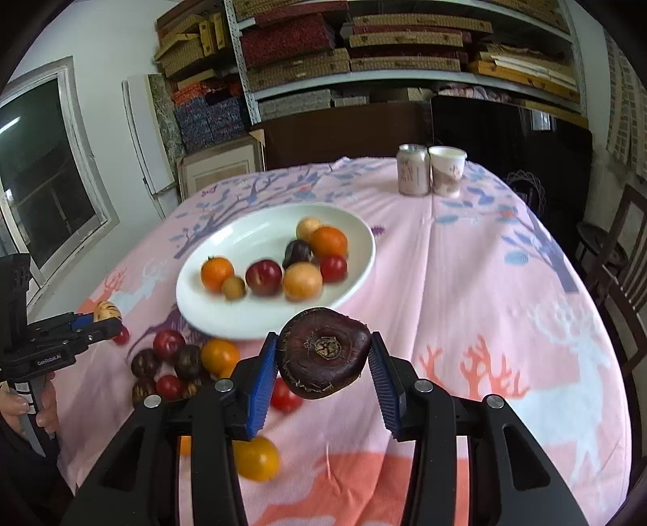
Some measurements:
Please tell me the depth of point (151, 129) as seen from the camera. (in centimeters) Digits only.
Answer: 107.2
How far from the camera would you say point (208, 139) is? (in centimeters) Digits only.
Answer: 131.1
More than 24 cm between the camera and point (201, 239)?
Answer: Yep.
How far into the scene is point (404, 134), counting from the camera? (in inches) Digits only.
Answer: 39.7
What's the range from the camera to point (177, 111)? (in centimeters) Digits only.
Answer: 118.5
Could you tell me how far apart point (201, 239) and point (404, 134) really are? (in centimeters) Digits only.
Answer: 103.5
